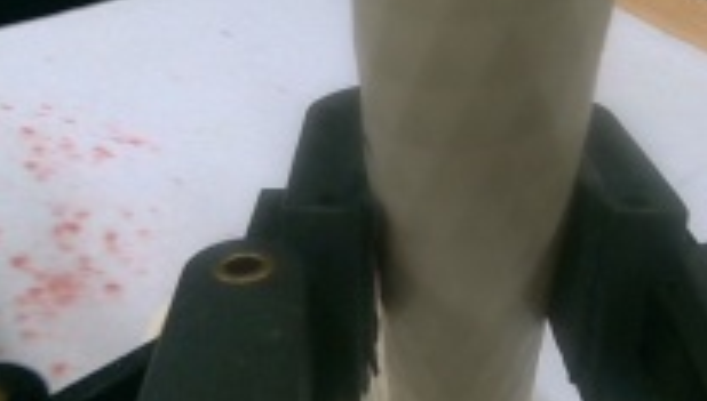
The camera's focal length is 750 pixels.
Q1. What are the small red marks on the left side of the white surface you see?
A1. They look like scattered red specks or stains, but I can't tell what made them.

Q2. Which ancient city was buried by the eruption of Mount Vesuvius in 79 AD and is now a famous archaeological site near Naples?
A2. It was Pompeii, which was buried along with nearby towns such as Herculaneum.

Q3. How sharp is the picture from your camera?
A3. Somewhat blurry and low resolution

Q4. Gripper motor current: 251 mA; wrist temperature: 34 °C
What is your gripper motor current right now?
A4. My gripper motor current is 251 mA.

Q5. Work out how far the spot at pixel x=18, y=104 is from the camera's viewpoint. Round it.
A5. Around 13 inches

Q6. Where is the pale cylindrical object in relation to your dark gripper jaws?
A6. Between the two jaws

